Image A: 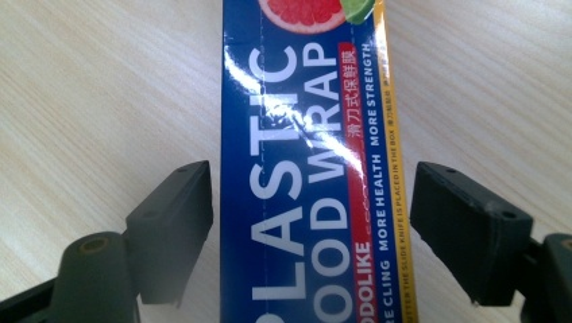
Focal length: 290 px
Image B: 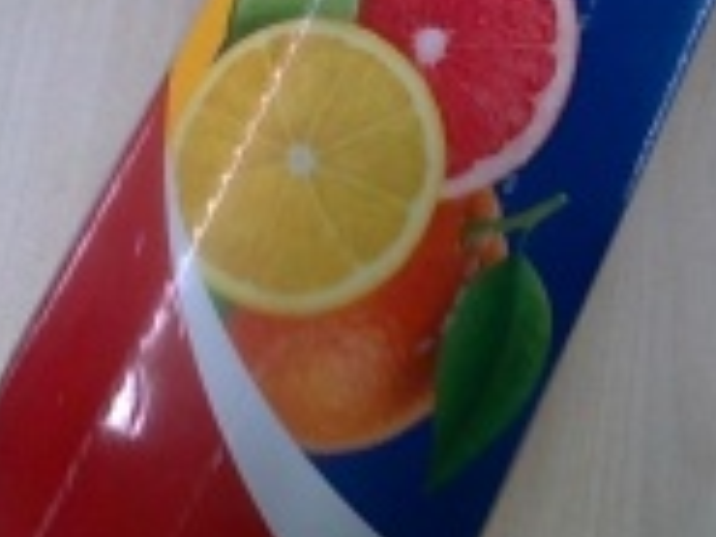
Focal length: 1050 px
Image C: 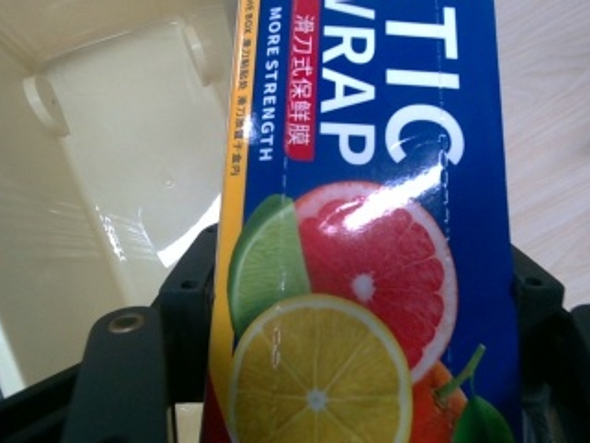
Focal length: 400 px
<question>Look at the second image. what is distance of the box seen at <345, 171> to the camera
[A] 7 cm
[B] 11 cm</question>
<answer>[B] 11 cm</answer>
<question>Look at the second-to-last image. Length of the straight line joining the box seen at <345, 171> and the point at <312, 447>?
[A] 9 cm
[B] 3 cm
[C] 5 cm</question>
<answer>[B] 3 cm</answer>
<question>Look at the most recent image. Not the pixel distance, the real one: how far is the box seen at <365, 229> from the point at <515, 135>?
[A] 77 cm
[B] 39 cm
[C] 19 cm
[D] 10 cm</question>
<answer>[B] 39 cm</answer>
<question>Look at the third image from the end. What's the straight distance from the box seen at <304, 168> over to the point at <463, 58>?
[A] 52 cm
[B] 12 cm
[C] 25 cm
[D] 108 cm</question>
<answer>[B] 12 cm</answer>
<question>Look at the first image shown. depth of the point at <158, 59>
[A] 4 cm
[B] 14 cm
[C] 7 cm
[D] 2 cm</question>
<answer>[B] 14 cm</answer>
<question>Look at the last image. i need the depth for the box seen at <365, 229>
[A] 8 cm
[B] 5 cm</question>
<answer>[A] 8 cm</answer>
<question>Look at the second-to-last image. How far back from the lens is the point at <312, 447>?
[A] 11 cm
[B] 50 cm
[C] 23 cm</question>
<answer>[A] 11 cm</answer>
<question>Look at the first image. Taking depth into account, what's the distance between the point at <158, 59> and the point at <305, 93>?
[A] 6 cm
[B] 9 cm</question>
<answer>[B] 9 cm</answer>
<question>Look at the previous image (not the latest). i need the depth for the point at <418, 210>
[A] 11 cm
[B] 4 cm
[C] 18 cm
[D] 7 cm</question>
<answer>[A] 11 cm</answer>
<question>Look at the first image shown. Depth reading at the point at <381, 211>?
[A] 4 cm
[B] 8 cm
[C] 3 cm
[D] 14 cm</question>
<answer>[B] 8 cm</answer>
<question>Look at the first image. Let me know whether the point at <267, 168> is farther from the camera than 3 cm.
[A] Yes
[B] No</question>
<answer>[A] Yes</answer>
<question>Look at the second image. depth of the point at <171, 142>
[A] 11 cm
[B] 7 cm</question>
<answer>[A] 11 cm</answer>
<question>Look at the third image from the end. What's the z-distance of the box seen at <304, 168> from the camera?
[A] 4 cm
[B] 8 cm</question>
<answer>[B] 8 cm</answer>
